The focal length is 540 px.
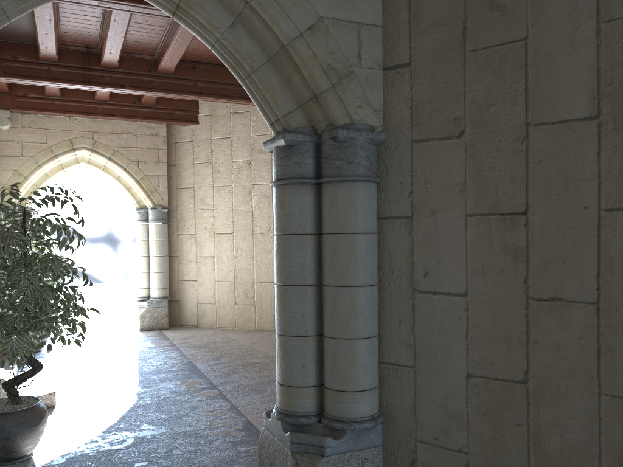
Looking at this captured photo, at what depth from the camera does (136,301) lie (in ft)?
25.7

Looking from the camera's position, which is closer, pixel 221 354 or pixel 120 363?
pixel 120 363

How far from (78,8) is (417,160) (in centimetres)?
390

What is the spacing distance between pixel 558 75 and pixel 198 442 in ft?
9.21

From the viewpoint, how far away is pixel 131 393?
448cm

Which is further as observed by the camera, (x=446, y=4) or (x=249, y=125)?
(x=249, y=125)

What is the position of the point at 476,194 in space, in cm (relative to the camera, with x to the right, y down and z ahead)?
(69, -27, 224)

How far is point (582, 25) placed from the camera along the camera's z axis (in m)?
1.98

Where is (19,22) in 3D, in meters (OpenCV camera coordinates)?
(-2.72, -2.19, 5.01)

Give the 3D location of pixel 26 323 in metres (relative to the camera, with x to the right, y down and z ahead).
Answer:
(-1.60, 0.37, 3.02)

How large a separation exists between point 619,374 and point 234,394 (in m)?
3.10

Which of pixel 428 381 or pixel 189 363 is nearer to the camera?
pixel 428 381

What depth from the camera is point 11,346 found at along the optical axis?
2.90 m

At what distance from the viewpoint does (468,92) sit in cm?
225

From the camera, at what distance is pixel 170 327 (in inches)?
311

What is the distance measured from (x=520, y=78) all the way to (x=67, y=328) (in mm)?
2902

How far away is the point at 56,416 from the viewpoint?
3.92 metres

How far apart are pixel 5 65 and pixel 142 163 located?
7.62 ft

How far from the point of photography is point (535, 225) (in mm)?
2105

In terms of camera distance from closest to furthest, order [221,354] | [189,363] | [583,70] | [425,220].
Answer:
[583,70]
[425,220]
[189,363]
[221,354]

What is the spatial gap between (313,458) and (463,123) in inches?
61.7

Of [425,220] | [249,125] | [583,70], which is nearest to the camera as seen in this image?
[583,70]

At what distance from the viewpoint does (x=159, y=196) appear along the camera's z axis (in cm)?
767
